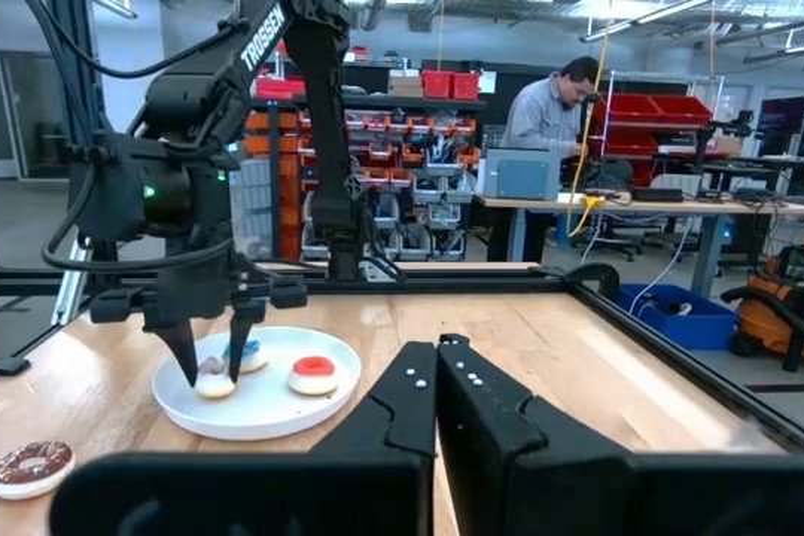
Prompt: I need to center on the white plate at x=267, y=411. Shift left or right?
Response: I'd say left.

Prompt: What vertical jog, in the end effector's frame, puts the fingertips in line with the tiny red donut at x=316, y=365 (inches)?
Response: You'd move 7.7 inches down.

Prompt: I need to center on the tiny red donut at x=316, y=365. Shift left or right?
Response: I'd say left.

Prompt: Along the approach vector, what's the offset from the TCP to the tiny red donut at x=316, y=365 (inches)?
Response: Roughly 12.2 inches.

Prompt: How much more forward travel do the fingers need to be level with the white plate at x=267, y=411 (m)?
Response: 0.254 metres from the fingertips.

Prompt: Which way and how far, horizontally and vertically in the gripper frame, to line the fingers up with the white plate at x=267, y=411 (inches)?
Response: It's 4.6 inches left and 8.2 inches down.

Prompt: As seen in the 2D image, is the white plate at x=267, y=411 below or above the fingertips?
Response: The white plate at x=267, y=411 appears below the fingertips in the 2D image.

